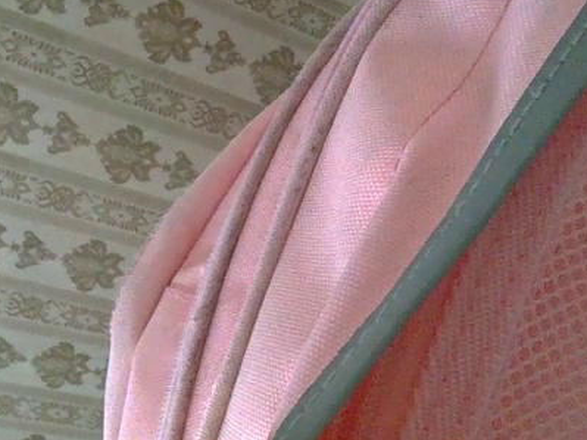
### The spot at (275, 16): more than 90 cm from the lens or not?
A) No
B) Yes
A

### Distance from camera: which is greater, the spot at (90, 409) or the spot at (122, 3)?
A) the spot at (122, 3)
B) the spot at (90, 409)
B

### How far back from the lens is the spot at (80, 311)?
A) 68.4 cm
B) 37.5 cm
A

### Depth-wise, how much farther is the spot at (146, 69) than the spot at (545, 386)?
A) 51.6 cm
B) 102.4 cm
A

